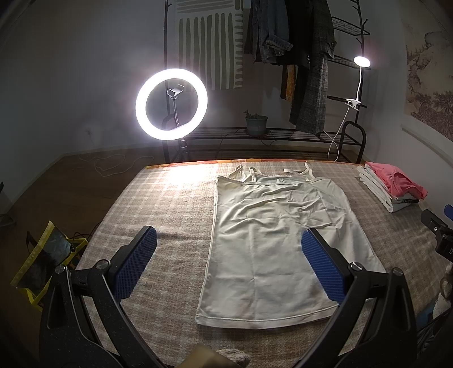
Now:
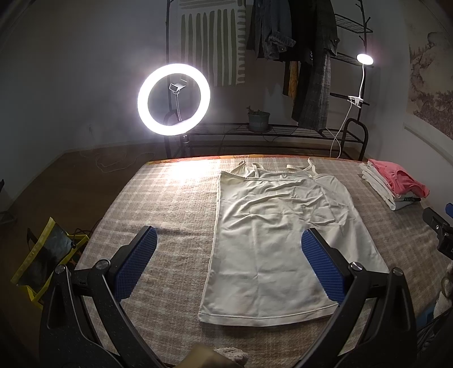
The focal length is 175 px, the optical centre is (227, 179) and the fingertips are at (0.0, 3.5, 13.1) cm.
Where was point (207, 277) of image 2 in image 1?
[204, 281]
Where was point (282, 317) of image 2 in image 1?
[278, 320]
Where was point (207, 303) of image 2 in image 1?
[204, 306]
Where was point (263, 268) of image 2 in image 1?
[259, 271]
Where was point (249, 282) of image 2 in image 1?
[245, 285]
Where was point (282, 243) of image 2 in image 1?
[278, 246]
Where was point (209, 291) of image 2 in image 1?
[206, 294]
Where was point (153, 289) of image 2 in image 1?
[151, 292]
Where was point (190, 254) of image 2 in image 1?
[188, 258]
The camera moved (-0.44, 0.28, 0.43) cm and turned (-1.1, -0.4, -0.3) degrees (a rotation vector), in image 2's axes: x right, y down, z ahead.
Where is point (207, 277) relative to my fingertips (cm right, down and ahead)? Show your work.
Match in image 1: (204, 281)
Lens distortion: too large to triangulate
Depth by eye ≈ 25.9 cm
Right of the camera ≈ -3.3 cm
Down from the camera ≈ 16.5 cm
From the fingertips = (right, down, depth) - fingertips = (-3.3, 16.5, 25.9) - (0.0, 3.5, 13.1) = (-3.3, 13.0, 12.8) cm
Between the fingers? no
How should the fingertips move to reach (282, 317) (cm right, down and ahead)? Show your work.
Match in image 1: (278, 320)
Lens distortion: too large to triangulate
Depth by eye ≈ 19.2 cm
Right of the camera ≈ 8.3 cm
Down from the camera ≈ 20.8 cm
From the fingertips = (right, down, depth) - fingertips = (8.3, 20.8, 19.2) - (0.0, 3.5, 13.1) = (8.3, 17.3, 6.1) cm
Between the fingers? no
